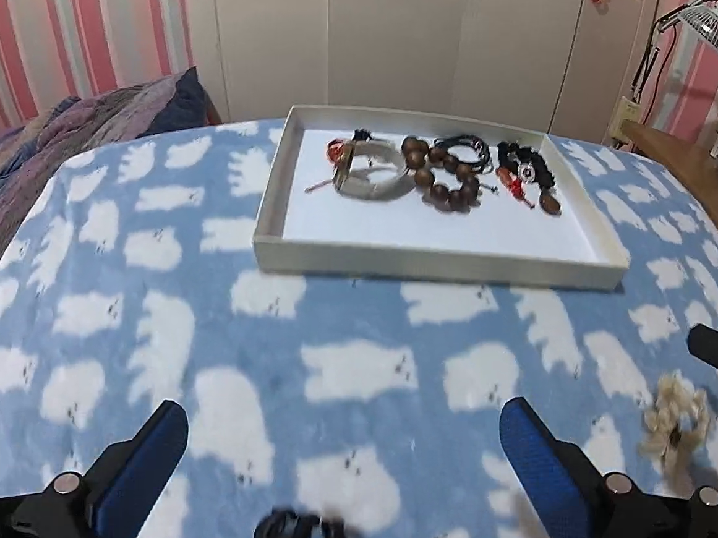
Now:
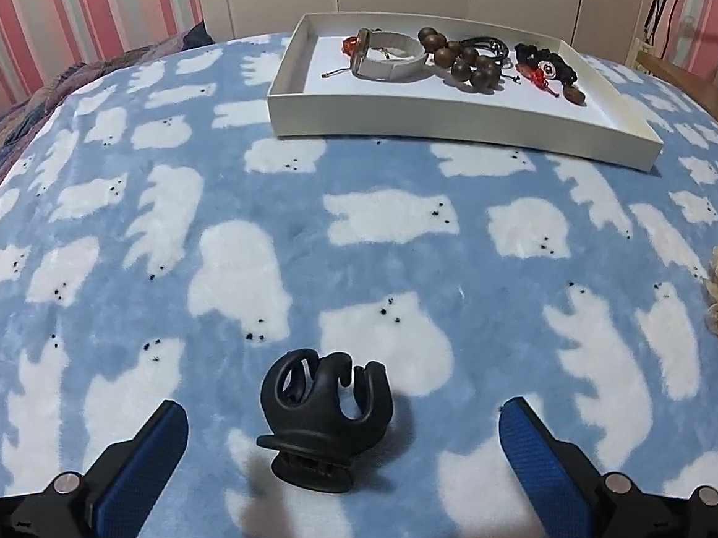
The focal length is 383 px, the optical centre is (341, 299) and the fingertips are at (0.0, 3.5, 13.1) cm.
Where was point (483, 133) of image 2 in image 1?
[453, 272]
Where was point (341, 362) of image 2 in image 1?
[312, 521]
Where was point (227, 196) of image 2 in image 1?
[216, 338]
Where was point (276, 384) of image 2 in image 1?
[265, 534]
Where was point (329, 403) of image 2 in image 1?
out of view
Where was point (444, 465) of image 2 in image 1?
out of view
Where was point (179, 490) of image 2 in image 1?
out of view
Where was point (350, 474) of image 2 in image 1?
out of view
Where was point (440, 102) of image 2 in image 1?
[412, 252]
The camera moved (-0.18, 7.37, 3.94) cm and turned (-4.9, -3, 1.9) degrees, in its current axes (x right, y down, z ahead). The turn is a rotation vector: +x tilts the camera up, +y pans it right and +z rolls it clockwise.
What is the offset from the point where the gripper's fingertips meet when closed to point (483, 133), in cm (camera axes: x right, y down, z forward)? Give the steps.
In image 1: (453, 272)
Lens distortion: too large to triangulate
Depth by eye ≈ 24.9 cm
Right of the camera ≈ 10.5 cm
Down from the camera ≈ -12.2 cm
Offset = (right, down, depth) − fingertips = (10.5, -12.2, 24.9) − (0.0, 3.5, 13.1) = (10.5, -15.7, 11.8) cm
Would the fingertips close on that exact spot? no
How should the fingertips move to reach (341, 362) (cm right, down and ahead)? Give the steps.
In image 1: (312, 521)
Lens distortion: too large to triangulate
Depth by eye ≈ 14.1 cm
Right of the camera = (x − centre x) × depth / focal length = (341 − 341) × 14.1 / 383 = 0.0 cm
Down from the camera = (y − centre y) × depth / focal length = (362 − 299) × 14.1 / 383 = 2.3 cm
Offset = (right, down, depth) − fingertips = (0.0, 2.3, 14.1) − (0.0, 3.5, 13.1) = (0.0, -1.2, 1.0) cm
Would the fingertips close on that exact spot? maybe
